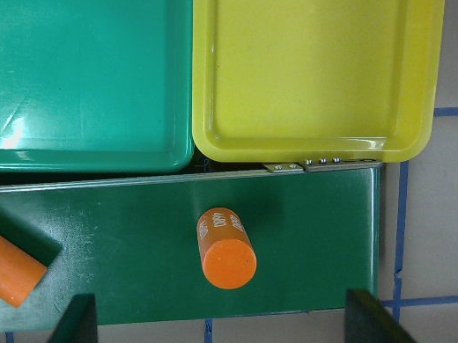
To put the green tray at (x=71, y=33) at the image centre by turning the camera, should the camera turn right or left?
Left
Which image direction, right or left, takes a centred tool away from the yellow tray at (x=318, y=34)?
Left
